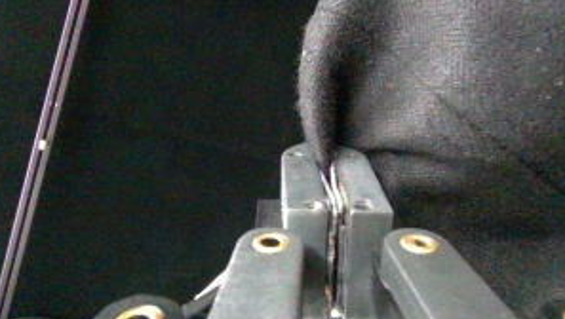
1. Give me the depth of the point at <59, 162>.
roughly 111 cm
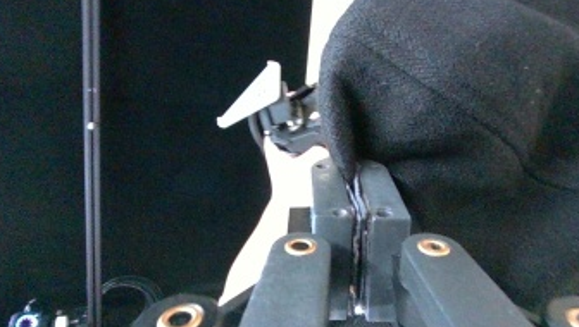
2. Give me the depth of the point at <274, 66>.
roughly 42 cm
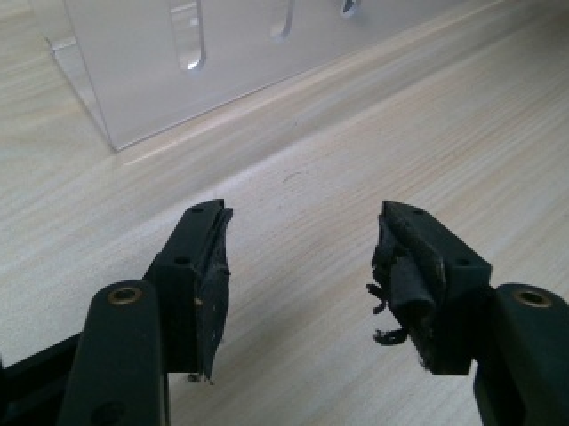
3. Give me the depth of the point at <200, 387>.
roughly 12 cm
